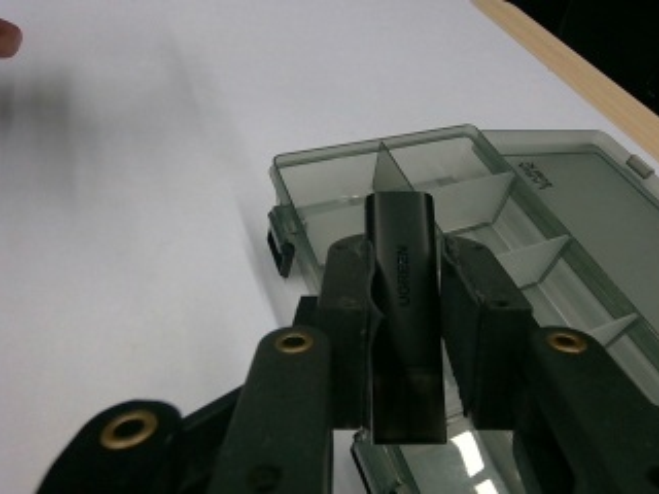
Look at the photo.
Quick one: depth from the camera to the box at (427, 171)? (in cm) about 27.8cm
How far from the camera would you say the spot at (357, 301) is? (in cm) about 7.5cm
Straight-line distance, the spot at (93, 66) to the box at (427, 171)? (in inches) about 10.6in
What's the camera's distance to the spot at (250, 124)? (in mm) about 324mm
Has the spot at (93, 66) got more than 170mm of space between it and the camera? yes
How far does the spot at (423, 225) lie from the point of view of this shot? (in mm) about 93mm
